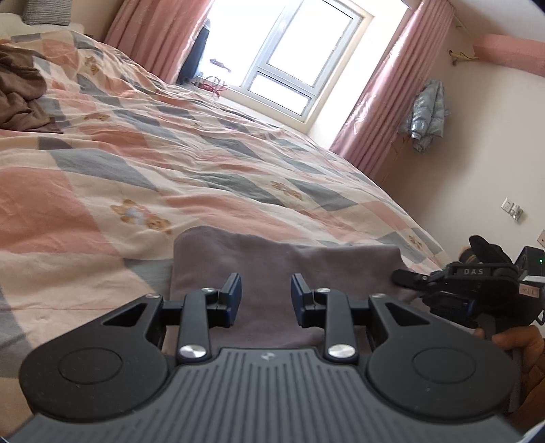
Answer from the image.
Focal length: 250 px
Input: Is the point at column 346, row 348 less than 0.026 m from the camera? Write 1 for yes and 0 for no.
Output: 0
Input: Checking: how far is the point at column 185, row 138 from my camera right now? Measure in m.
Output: 0.60
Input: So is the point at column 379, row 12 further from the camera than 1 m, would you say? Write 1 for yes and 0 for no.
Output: 1
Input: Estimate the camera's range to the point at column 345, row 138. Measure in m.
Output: 2.09
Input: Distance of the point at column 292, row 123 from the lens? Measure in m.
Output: 2.76
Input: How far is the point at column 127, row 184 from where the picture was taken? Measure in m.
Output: 0.29
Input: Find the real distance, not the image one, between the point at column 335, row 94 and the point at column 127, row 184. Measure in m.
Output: 2.72
